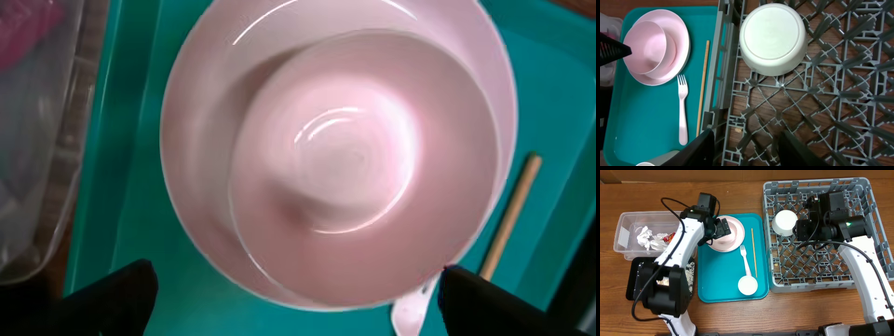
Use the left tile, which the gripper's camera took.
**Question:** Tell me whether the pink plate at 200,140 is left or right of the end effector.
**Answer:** The answer is left.

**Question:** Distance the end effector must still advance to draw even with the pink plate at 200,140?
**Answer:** Roughly 7.3 cm ahead of the tips.

